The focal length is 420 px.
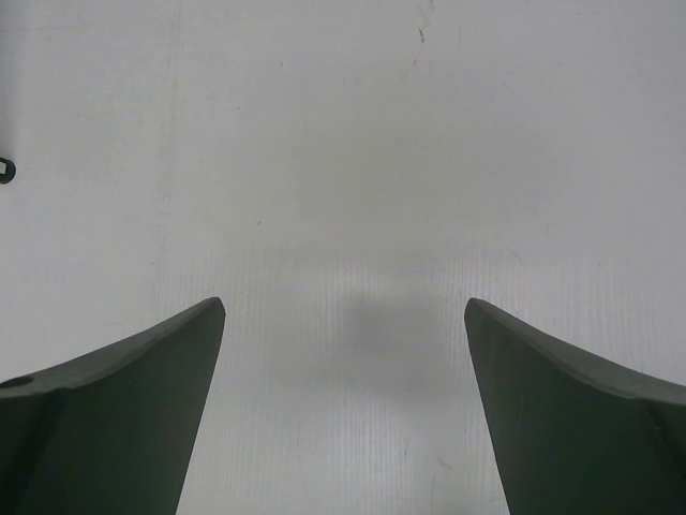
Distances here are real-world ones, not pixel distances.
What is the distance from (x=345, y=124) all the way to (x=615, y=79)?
20.7cm

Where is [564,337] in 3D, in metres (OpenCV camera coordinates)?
(0.158, 0.053, 0.299)

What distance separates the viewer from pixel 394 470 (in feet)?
1.007

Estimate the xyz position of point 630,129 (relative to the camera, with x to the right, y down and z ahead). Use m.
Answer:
(0.212, -0.099, 0.306)

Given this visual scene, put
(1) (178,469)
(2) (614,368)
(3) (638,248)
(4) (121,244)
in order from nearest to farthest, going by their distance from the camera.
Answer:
(2) (614,368), (1) (178,469), (3) (638,248), (4) (121,244)

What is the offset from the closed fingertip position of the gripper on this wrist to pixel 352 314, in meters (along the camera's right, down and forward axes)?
(0.007, 0.022, 0.172)

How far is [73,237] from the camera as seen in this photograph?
1.192 ft

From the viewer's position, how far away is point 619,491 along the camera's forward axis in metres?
0.068

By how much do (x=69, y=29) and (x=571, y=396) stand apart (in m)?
0.492

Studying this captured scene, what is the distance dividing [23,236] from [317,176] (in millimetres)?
273

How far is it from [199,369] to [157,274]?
0.247 m

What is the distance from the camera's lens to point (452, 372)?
1.009 ft

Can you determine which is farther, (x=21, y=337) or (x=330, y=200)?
(x=21, y=337)

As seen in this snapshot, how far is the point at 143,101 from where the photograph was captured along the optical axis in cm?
36.6

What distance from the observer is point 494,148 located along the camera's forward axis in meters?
0.319

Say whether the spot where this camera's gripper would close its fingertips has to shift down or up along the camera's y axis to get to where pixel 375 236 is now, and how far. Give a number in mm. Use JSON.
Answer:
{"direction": "up", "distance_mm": 38}

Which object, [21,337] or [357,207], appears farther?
[21,337]

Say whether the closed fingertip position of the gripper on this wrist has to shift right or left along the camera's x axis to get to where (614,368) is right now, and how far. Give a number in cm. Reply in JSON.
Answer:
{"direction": "right", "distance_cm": 5.8}

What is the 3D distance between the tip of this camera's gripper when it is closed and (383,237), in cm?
18.1

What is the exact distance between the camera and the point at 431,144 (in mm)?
326

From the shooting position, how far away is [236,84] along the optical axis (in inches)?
13.98

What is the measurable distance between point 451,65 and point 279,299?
0.757 ft

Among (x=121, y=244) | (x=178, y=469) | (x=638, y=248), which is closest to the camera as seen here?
(x=178, y=469)

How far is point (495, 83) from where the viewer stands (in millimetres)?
324

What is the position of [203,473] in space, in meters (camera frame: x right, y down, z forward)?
(-0.111, 0.166, 0.327)

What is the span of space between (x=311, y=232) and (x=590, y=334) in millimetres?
218

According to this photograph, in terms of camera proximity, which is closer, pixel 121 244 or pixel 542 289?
pixel 542 289
